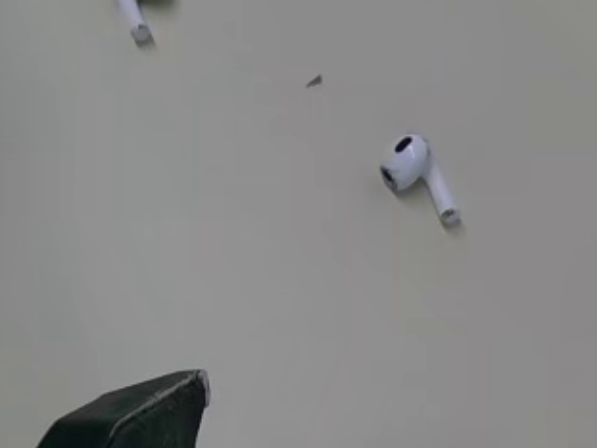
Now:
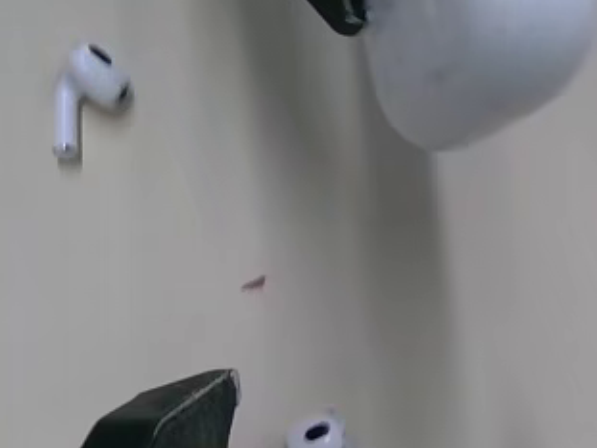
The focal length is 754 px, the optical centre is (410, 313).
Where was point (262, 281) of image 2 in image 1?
[318, 80]
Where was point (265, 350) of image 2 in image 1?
[339, 115]
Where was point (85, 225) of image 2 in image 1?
[171, 73]
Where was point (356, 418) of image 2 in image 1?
[429, 141]
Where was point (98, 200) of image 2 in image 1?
[175, 56]
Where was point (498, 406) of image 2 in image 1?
[541, 106]
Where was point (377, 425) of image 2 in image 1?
[448, 142]
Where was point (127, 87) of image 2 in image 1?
out of view
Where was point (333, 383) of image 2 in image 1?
[400, 123]
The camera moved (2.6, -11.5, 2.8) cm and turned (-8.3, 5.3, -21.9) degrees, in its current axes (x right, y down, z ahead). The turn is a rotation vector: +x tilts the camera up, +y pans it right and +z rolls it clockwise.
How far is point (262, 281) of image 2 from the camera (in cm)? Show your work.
Match in image 1: (318, 80)
Lens distortion: small
With the camera's turn undone = (318, 80) rotated by (8.3, -5.3, 21.9) degrees = (363, -80)
Parallax in y = -80 - 281 = -361 px
Pixels from centre = -80 - 313 = -393 px
Depth = (focal length × move down - pixels from centre × move ahead) / parallax = (754 × (-11.5) - (-393) × 2.8) / (-361) = (-8671 - (-1100.4)) / (-361) = -7570.6 / (-361) = 21.0 cm
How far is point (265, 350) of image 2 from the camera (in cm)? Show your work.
Match in image 1: (339, 115)
Lens distortion: small
With the camera's turn undone = (339, 115) rotated by (8.3, -5.3, 21.9) degrees = (370, -34)
Parallax in y = -34 - 350 = -384 px
Pixels from centre = -34 - 313 = -347 px
Depth = (focal length × move down - pixels from centre × move ahead) / parallax = (754 × (-11.5) - (-347) × 2.8) / (-384) = (-8671 - (-971.6)) / (-384) = -7699.4 / (-384) = 20.1 cm
